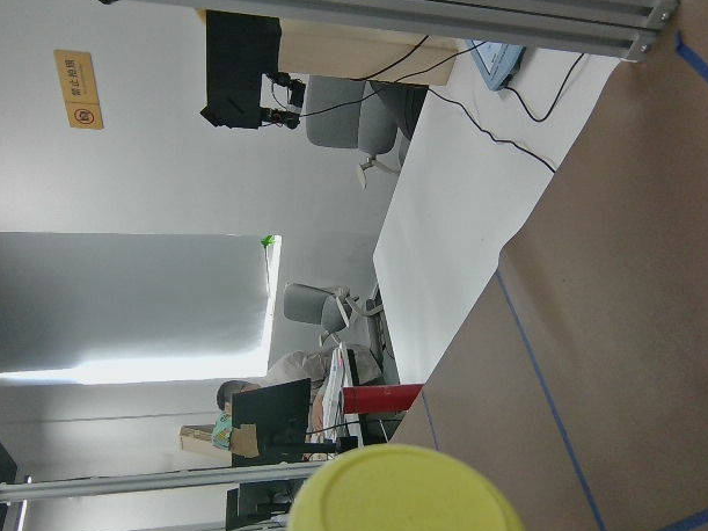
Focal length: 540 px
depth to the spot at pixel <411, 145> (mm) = 1489
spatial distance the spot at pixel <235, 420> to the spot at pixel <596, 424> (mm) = 1732
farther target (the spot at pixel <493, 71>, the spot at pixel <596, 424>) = spot at pixel <493, 71>
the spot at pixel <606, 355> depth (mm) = 592
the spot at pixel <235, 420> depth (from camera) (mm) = 2114
